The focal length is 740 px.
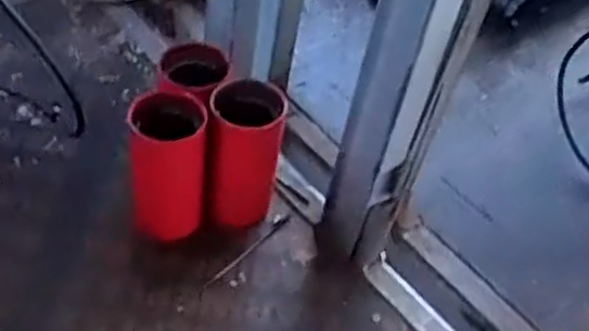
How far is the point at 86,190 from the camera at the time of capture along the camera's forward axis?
83.9 cm

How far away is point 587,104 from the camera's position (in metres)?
1.070

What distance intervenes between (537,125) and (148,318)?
628 millimetres

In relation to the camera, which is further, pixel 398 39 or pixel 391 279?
pixel 391 279

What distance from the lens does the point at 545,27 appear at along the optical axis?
49.50 inches

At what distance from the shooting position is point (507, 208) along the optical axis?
3.048 feet

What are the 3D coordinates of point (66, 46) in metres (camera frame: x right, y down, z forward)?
(-0.322, -0.168, 1.032)

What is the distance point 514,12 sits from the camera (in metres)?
1.210

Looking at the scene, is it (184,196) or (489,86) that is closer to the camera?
(184,196)

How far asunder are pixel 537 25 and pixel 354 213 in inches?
25.41

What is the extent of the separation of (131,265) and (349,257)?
235 mm

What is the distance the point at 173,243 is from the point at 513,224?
412 millimetres

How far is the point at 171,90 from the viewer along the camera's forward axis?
2.411 ft

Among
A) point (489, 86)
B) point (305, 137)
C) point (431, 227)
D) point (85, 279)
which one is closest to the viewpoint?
point (85, 279)

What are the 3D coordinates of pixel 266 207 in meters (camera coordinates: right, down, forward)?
(-0.033, 0.049, 0.843)

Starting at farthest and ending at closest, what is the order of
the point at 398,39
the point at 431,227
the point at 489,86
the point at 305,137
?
the point at 489,86
the point at 305,137
the point at 431,227
the point at 398,39

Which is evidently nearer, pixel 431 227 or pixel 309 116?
pixel 431 227

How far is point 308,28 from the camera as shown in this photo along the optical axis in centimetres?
115.9

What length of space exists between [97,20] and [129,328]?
554mm

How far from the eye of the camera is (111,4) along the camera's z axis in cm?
111.0

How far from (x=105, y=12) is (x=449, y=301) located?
2.163ft

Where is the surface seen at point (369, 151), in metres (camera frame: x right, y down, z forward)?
(0.070, -0.012, 0.710)

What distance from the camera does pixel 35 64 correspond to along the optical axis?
99.9cm
